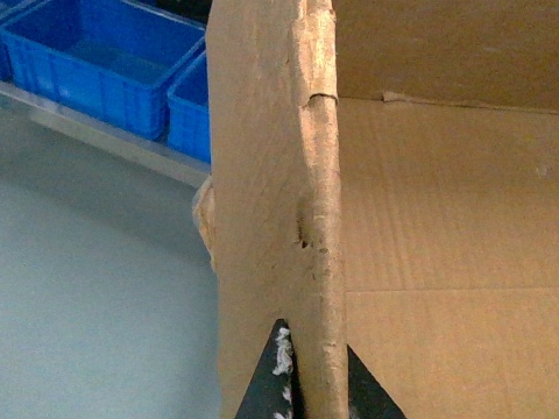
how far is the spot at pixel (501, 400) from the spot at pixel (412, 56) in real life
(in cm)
22 cm
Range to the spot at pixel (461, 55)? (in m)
0.31 m
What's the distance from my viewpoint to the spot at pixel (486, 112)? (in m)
0.37 m
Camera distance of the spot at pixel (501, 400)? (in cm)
27 cm
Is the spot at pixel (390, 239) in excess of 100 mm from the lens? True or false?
true
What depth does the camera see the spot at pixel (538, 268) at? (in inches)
13 in
